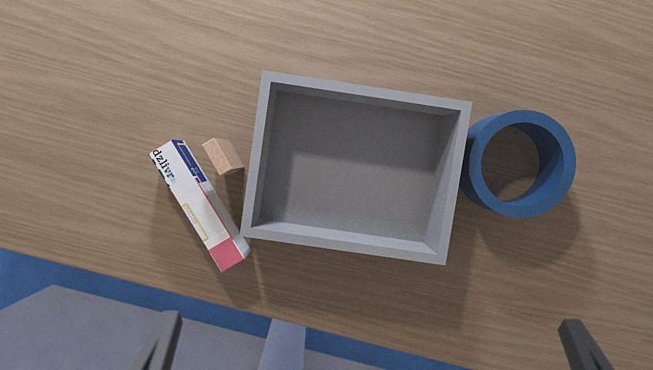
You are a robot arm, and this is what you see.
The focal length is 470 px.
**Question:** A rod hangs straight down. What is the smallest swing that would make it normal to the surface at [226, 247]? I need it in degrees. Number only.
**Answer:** 0

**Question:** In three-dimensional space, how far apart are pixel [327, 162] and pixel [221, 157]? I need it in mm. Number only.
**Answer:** 110

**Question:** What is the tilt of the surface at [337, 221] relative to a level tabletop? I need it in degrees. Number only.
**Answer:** 0

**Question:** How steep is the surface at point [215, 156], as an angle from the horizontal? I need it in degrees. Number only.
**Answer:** 0

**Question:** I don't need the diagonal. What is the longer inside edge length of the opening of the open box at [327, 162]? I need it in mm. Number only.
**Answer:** 166

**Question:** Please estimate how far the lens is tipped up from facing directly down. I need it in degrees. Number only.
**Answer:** 4

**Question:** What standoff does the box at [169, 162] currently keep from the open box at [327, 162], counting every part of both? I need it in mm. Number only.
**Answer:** 12

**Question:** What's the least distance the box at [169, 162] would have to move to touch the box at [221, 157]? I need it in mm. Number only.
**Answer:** 25

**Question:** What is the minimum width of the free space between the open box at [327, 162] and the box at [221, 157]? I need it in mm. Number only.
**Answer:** 14

